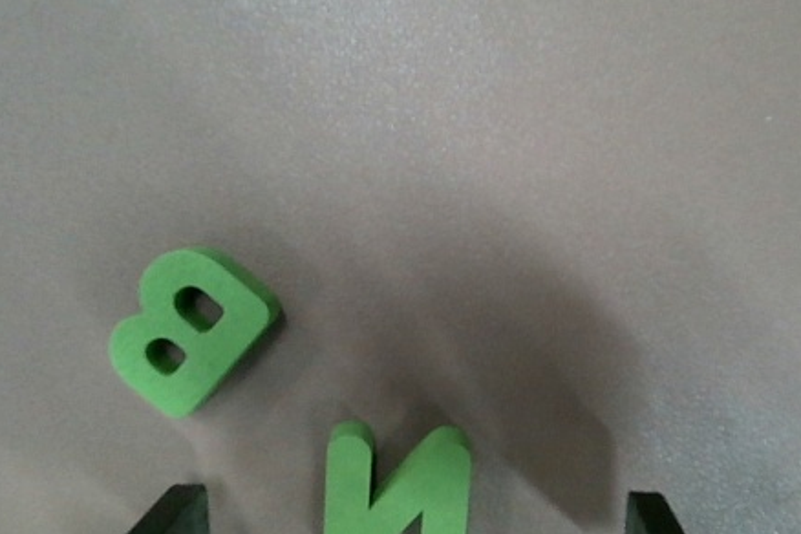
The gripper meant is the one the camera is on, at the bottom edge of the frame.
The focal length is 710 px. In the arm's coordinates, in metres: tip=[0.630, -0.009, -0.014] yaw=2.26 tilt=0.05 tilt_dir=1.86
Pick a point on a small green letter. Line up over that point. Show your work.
Small green letter: pixel (427, 487)
Where the gripper would land: (418, 524)
Offset right in the image ≈ 0.003 m
Offset up in the image ≈ 0.016 m
Image right, in the arm's axes = (cos(yaw), sin(yaw)) = (cos(2.26), sin(2.26)) = (-0.636, 0.772)
Image up, in the arm's axes = (-sin(yaw), cos(yaw)) = (-0.772, -0.636)
Move = offset right × image right + offset up × image up = 0.003 × (-0.636, 0.772) + 0.016 × (-0.772, -0.636) = (-0.014, -0.008) m
Goal = tip + move = (0.630, -0.009) + (-0.014, -0.008) = (0.616, -0.017) m
Length of the move = √((-0.014)² + (-0.008)²) = 0.016 m
Already lined up (within 0.02 m)? 0.016 < 0.02, so yes
